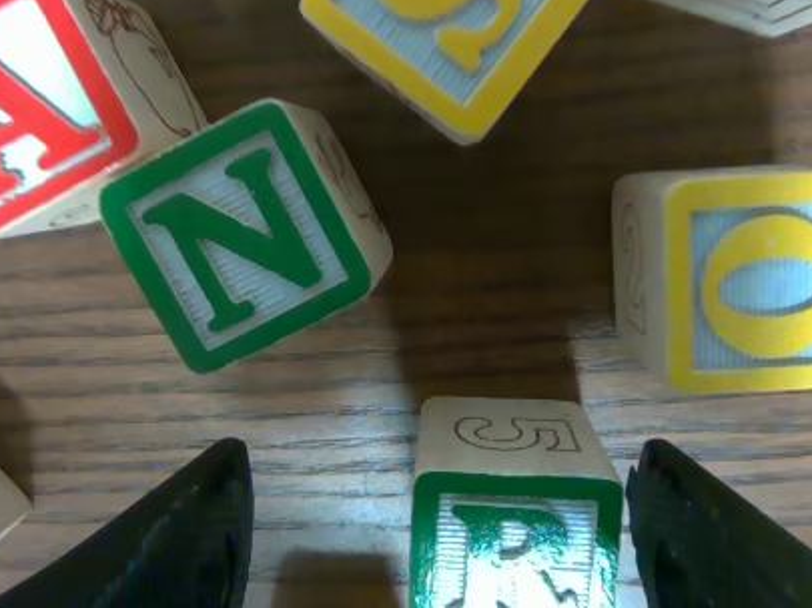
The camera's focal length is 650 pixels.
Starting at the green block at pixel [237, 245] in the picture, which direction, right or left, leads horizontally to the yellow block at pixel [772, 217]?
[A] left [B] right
B

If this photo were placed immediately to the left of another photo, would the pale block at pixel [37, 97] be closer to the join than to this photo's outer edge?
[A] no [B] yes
A

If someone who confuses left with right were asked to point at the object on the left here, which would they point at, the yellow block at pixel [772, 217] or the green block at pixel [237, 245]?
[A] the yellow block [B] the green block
A

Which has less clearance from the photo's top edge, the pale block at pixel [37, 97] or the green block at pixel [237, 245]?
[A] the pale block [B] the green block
A

